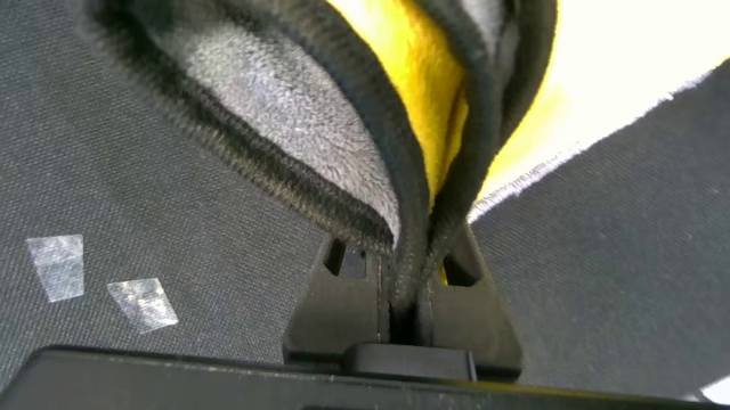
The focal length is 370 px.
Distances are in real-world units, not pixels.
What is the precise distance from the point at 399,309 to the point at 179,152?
100 mm

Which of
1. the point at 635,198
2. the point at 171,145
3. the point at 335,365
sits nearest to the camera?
the point at 335,365

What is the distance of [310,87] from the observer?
8.2 centimetres

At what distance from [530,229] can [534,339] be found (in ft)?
0.18

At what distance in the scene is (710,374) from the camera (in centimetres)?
18.6

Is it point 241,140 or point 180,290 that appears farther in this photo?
point 180,290

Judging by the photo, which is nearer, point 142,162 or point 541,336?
point 142,162

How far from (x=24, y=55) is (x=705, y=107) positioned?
0.26m

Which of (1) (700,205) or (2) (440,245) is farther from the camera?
(1) (700,205)

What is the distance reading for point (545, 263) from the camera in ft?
0.54

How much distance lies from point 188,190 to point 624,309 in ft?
0.66

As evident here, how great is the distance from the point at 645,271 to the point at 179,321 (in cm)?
20.9

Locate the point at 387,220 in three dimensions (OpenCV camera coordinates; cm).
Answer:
(0.7, 0.4, 9.1)

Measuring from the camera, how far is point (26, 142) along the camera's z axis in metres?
0.13

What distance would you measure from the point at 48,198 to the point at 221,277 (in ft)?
0.23

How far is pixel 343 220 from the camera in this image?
0.09 metres

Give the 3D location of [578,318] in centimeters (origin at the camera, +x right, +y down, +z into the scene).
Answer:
(10.4, 5.4, 17.2)

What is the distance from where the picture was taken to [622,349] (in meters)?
0.18

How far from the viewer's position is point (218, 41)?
81 millimetres

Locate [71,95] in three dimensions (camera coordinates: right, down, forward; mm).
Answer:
(-101, -38, 128)

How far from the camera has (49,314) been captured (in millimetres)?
144

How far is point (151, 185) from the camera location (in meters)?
0.14

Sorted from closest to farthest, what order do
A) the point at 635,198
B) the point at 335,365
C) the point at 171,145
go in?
1. the point at 335,365
2. the point at 171,145
3. the point at 635,198
